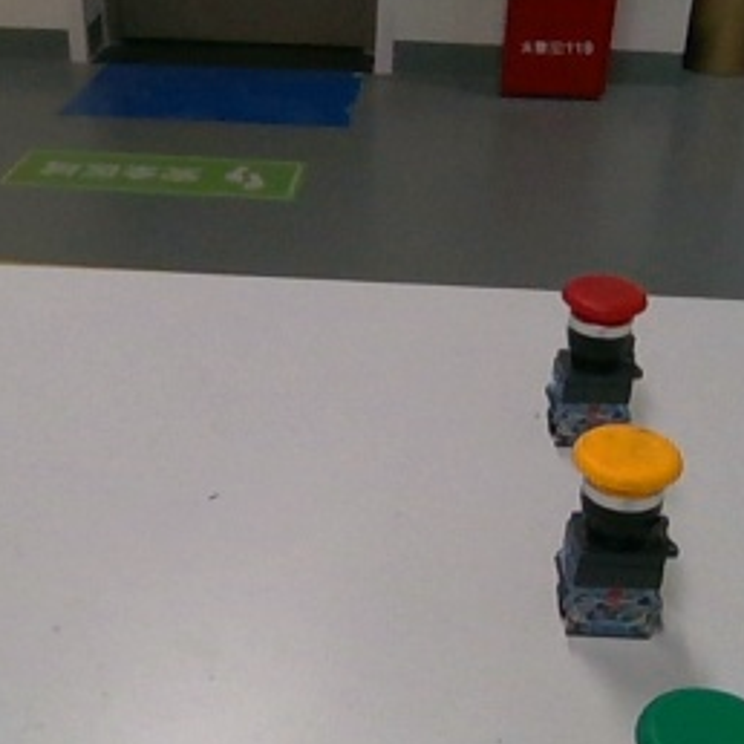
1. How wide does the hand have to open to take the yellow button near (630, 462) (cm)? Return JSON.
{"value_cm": 3.7}
